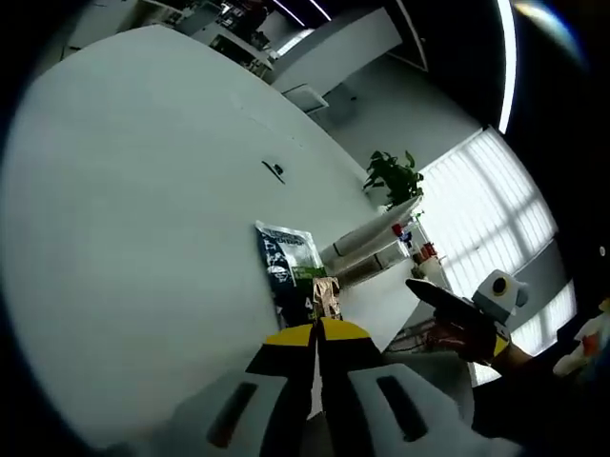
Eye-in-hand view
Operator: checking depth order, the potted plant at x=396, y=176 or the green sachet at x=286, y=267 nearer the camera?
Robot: the green sachet
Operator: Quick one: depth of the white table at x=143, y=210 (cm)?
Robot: about 13.8 cm
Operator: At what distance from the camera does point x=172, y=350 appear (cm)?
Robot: about 10.2 cm
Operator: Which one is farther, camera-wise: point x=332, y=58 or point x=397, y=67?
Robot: point x=397, y=67
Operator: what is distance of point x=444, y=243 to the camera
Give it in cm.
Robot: about 203.9 cm
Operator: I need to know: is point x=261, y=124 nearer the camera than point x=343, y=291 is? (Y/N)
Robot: N
